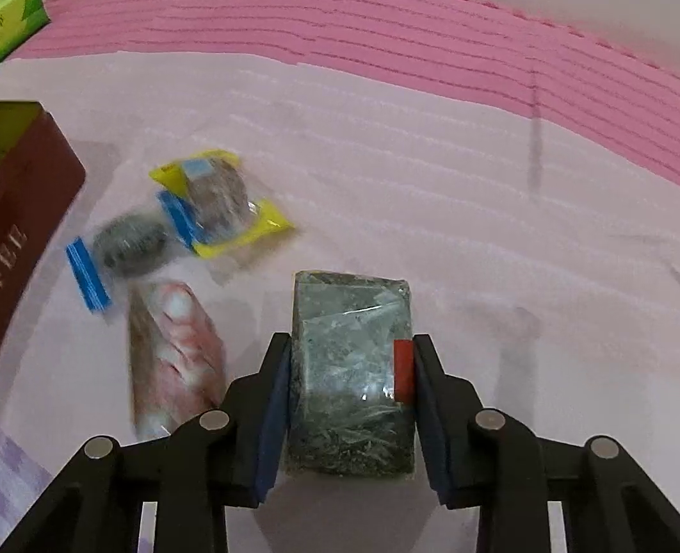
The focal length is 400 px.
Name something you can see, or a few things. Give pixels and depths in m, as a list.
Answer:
- grey-green seaweed pack (350,373): 0.100 m

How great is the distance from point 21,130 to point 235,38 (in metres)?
0.160

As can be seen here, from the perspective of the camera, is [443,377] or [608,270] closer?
[443,377]

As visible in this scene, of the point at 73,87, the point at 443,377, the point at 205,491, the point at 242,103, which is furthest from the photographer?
the point at 73,87

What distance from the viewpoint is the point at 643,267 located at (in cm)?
14.8

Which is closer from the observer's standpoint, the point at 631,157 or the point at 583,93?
the point at 631,157

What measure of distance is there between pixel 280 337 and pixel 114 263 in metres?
0.077

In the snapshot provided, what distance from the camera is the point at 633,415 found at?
0.119 m

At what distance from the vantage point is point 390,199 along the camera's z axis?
0.542 feet

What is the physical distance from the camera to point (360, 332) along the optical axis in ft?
0.344

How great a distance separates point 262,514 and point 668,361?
17.5cm

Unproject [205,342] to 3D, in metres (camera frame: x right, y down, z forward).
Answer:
(-0.039, 0.019, 0.109)

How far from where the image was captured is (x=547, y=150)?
0.591 ft

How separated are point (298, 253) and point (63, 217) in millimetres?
127

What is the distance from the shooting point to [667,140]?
191 mm

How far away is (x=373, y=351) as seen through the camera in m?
0.102

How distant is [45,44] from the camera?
0.263m

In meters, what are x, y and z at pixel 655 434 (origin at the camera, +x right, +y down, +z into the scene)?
(0.128, 0.069, 0.114)
